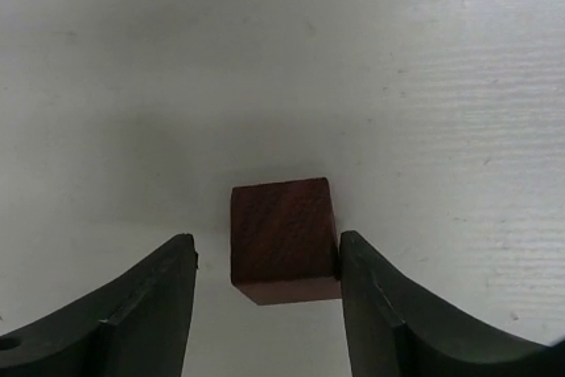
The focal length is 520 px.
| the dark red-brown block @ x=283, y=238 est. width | 3.0 cm |
